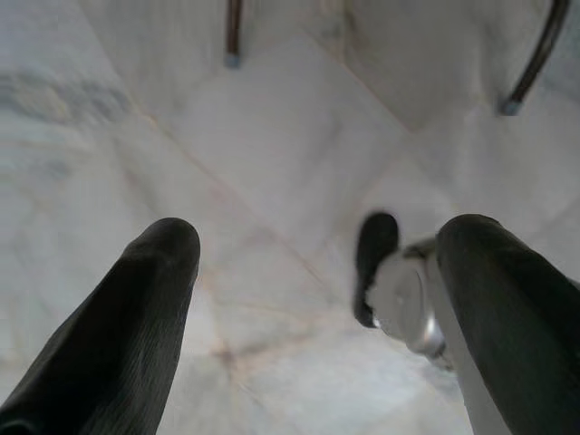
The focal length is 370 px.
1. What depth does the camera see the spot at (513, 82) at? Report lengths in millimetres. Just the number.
606
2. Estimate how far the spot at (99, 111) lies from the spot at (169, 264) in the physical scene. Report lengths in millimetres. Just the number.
646
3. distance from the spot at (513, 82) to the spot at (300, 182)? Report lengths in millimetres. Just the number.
394
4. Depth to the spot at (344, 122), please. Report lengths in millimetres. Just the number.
606
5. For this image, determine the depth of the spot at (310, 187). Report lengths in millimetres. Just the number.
615
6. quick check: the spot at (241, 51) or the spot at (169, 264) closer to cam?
spot at (169, 264)
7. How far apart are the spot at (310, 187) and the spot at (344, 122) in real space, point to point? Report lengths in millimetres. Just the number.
121
